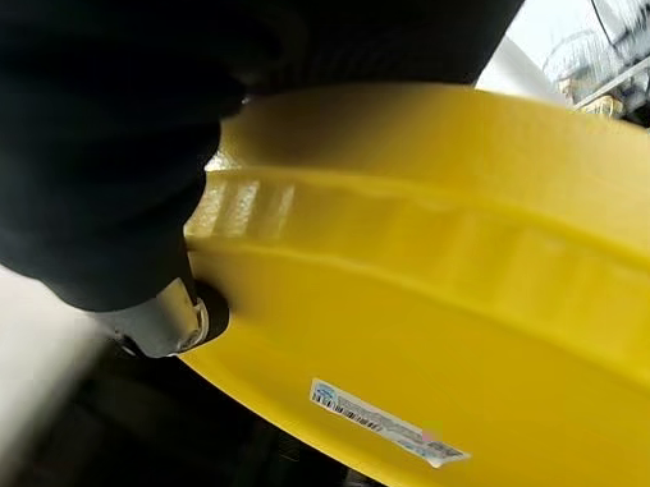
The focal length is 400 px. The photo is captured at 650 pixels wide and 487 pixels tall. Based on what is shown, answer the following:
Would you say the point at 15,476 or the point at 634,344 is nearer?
the point at 634,344

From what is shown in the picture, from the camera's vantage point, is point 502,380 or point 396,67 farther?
point 502,380

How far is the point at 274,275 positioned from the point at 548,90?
757 mm

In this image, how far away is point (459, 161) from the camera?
65mm

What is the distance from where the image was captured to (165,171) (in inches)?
2.36

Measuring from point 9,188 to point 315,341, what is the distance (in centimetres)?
11.0

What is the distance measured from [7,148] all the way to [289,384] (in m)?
0.148

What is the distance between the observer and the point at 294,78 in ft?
0.250

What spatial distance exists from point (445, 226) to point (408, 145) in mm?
15

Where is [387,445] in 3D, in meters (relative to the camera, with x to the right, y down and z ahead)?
(0.028, 0.092, 0.184)

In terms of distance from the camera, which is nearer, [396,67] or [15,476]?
[396,67]

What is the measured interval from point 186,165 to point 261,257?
2.1 centimetres

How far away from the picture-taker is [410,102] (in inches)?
2.74

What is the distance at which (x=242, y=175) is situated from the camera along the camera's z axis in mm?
78

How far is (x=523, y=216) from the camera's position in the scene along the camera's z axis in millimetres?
62

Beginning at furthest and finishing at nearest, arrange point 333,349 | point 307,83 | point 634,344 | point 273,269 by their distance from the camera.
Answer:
1. point 333,349
2. point 273,269
3. point 307,83
4. point 634,344

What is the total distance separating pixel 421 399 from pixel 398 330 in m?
0.040

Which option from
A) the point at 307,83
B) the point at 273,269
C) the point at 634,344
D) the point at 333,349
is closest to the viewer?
the point at 634,344

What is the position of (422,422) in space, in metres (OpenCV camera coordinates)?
(0.037, 0.069, 0.155)

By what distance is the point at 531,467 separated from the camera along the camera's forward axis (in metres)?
0.147

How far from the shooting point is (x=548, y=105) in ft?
0.221

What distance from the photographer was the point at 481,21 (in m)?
0.077

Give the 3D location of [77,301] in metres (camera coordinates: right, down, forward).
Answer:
(-0.050, 0.012, 0.078)
